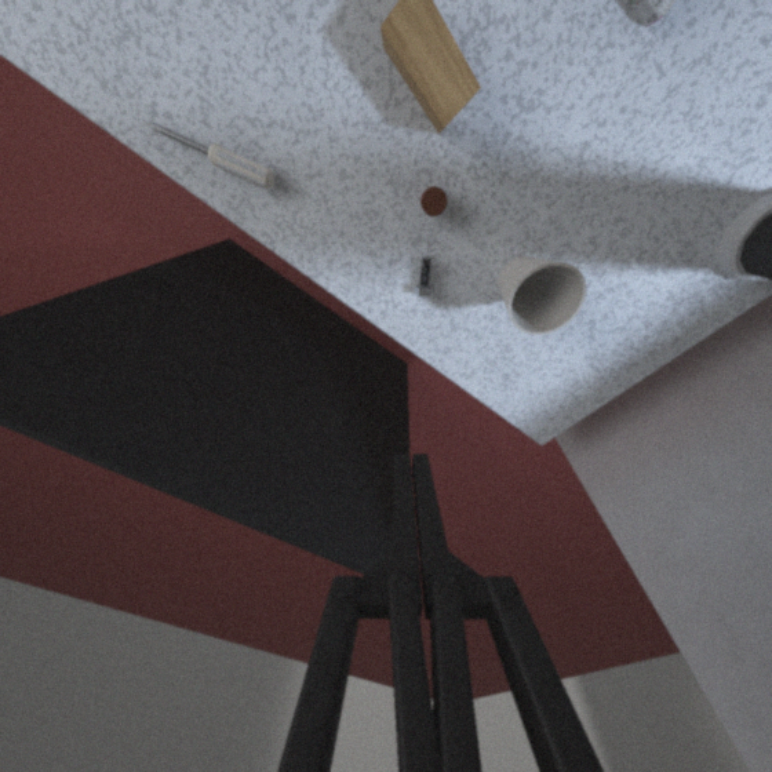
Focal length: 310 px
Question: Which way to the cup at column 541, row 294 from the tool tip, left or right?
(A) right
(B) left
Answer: (A)

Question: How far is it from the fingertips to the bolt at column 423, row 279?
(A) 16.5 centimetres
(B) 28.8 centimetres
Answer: (B)

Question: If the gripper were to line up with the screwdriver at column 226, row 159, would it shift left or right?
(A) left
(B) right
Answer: (A)

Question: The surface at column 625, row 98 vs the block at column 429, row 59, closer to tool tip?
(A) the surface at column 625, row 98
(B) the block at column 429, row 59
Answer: (B)

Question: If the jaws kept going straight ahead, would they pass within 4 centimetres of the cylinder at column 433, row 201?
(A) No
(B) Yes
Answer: (A)

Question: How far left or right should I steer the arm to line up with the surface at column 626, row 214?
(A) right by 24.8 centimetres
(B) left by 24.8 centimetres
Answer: (A)

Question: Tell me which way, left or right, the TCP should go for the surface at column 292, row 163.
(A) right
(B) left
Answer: (B)

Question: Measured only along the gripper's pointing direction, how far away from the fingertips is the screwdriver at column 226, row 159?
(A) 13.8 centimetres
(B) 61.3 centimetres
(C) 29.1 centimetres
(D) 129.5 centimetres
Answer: (C)

